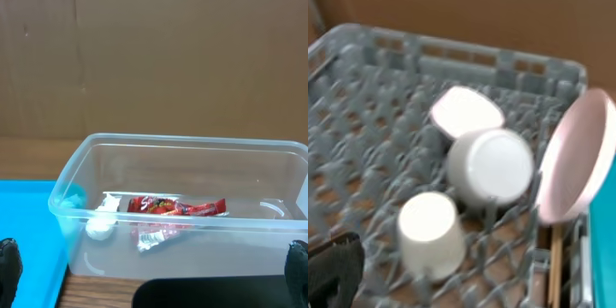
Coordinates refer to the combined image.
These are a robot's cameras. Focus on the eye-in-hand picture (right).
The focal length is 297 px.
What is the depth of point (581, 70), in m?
0.54
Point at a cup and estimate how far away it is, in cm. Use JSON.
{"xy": [431, 231], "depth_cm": 29.1}
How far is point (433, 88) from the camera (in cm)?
58.0
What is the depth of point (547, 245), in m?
0.41
